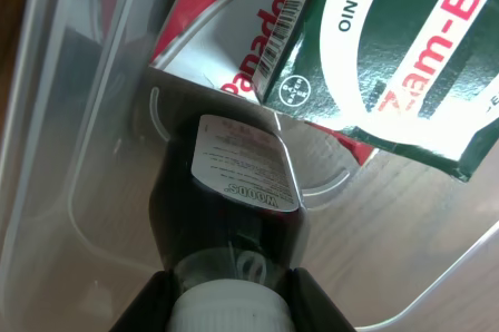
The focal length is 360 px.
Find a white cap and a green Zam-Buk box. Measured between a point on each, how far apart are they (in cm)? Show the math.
White cap: at (232, 322), depth ≈ 7.1 cm
Green Zam-Buk box: at (414, 44), depth ≈ 8.2 cm
Offset across the image ≈ 7.2 cm
Depth offset = 8.2 - 7.1 = 1.1 cm
Straight-line distance = sqrt(offset across the image^2 + depth offset^2) = sqrt(7.2^2 + 1.1^2) = 7.3 cm
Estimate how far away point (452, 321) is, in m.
0.231
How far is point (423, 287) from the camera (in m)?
0.216
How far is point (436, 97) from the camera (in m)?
0.087
